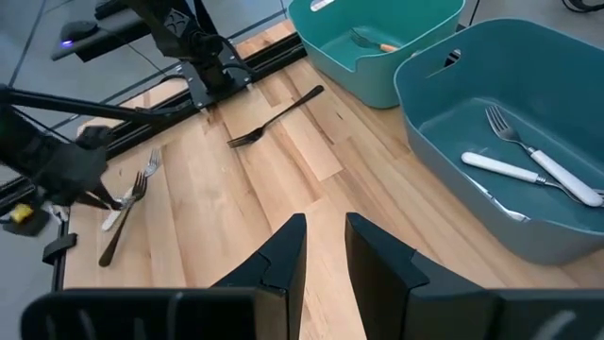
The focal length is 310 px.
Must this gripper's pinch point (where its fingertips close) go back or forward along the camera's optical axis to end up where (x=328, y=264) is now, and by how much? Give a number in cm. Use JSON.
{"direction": "forward", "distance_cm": 27.1}

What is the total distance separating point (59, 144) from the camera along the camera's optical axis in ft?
1.323

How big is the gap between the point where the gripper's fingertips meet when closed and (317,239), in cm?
30.3

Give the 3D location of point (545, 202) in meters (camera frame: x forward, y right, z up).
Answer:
(0.353, 0.286, -0.036)

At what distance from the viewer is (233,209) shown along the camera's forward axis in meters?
0.470

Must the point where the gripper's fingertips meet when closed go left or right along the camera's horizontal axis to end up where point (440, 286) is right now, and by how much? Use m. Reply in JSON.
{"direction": "right", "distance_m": 0.016}

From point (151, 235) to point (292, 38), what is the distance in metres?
0.493

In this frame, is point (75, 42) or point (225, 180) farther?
point (75, 42)

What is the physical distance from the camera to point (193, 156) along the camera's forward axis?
1.856 feet

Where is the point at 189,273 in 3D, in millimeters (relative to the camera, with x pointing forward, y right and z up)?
(425, -154, -142)

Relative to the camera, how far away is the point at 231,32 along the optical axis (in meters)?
2.513

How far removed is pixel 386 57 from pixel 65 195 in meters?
0.468

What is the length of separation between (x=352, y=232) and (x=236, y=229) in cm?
37.3

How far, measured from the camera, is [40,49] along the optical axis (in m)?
3.464

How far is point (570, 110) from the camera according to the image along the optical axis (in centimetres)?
36.1

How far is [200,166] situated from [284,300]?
1.689ft

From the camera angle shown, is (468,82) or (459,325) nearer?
(459,325)

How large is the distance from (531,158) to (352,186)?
0.756 feet

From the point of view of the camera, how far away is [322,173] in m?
0.465

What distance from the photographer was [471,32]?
0.390 metres

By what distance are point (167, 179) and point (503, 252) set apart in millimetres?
515

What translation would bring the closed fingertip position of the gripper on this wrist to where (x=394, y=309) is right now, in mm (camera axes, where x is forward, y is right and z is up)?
(-42, 10, -12)

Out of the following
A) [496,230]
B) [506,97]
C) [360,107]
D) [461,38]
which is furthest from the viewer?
[360,107]

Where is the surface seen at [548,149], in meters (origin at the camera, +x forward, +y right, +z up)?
(0.386, 0.318, 0.028)

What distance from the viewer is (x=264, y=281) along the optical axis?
60 millimetres

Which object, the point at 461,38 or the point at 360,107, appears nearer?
the point at 461,38

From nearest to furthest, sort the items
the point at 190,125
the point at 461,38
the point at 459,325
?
the point at 459,325 → the point at 461,38 → the point at 190,125
